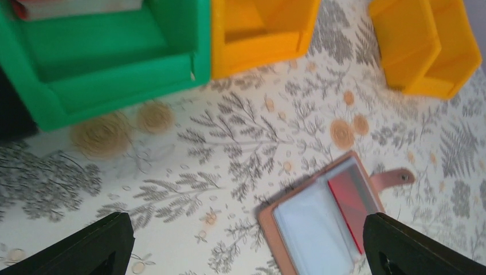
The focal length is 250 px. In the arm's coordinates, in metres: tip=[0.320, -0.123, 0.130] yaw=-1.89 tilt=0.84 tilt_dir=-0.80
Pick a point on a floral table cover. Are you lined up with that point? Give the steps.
Floral table cover: pixel (189, 189)
Where the gripper would land if lowered straight down: (180, 218)
Gap right in the image ≈ 0.006 m
Gap up in the image ≈ 0.023 m
Image right, in the arm's axes = (cos(yaw), sin(yaw)) = (cos(-1.89), sin(-1.89)) = (-0.314, -0.949)
Image up, in the arm's axes = (-sin(yaw), cos(yaw)) = (0.949, -0.314)
Move = gap right * image right + gap up * image up = 0.006 * (-0.314, -0.949) + 0.023 * (0.949, -0.314) = (0.020, -0.013) m
Goal = tip + move = (0.320, -0.123) + (0.020, -0.013) = (0.340, -0.136) m
Distance to move = sqrt(0.020^2 + (-0.013)^2) = 0.024 m
Lined up (within 0.02 m)? 0.024 >= 0.02, so no
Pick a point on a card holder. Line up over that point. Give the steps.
Card holder: pixel (321, 223)
Where the gripper would land if lowered straight down: (180, 218)
Gap right in the image ≈ 0.138 m
Gap up in the image ≈ -0.008 m
Image right, in the arm's axes = (cos(yaw), sin(yaw)) = (cos(-1.89), sin(-1.89)) = (-0.314, -0.949)
Image up, in the arm's axes = (-sin(yaw), cos(yaw)) = (0.949, -0.314)
Move = gap right * image right + gap up * image up = 0.138 * (-0.314, -0.949) + (-0.008) * (0.949, -0.314) = (-0.051, -0.128) m
Goal = tip + move = (0.320, -0.123) + (-0.051, -0.128) = (0.269, -0.251) m
Distance to move = sqrt((-0.051)^2 + (-0.128)^2) = 0.138 m
Lined up before moving (within 0.02 m)? 0.138 >= 0.02, so no
